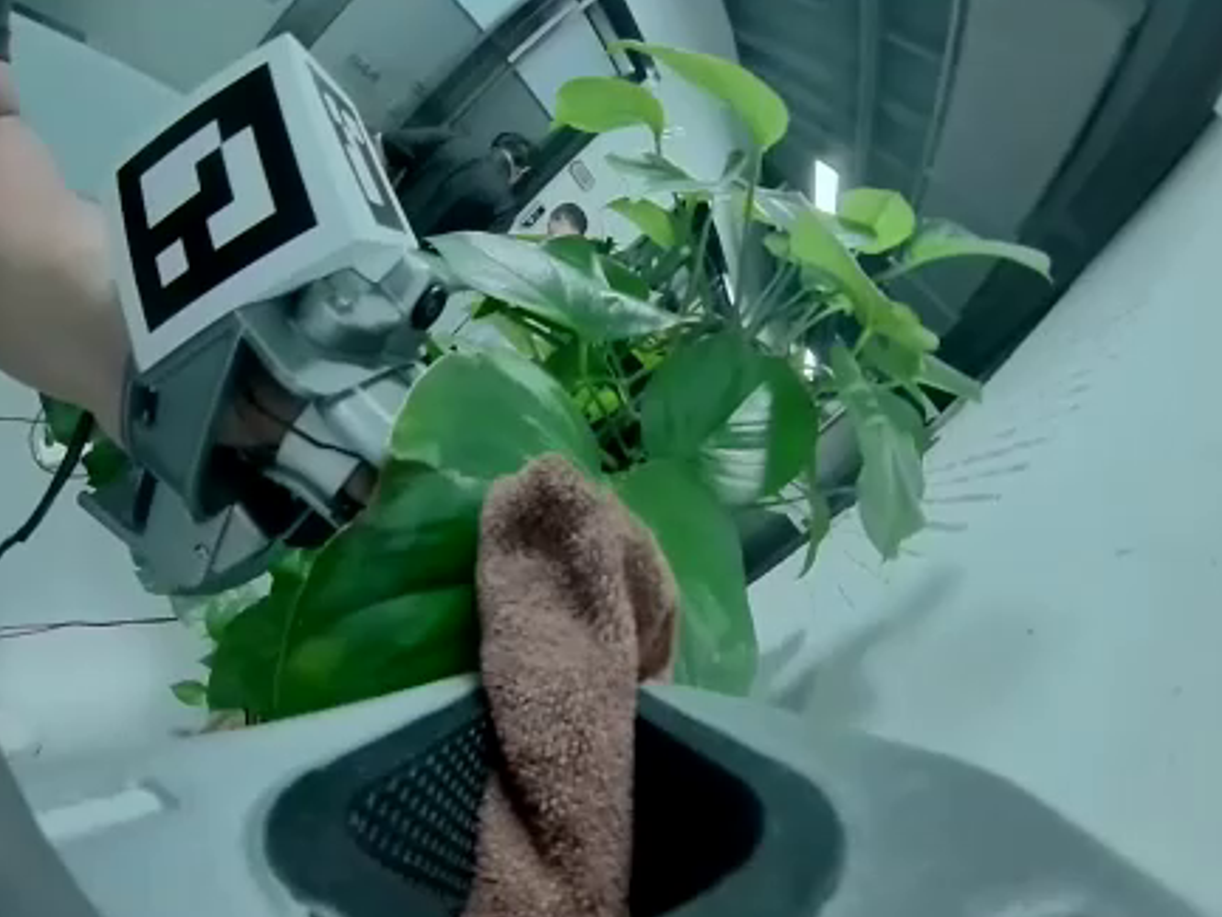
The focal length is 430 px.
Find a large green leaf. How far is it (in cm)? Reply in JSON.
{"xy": [515, 272], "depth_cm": 23.7}
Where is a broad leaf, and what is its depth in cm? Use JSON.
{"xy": [596, 105], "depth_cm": 34.2}
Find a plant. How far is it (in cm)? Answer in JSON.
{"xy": [690, 382], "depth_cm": 26.0}
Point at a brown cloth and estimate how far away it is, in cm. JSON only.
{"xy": [577, 588], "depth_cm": 9.4}
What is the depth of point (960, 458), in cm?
79.0
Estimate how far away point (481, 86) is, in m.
1.825
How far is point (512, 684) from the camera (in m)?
0.083
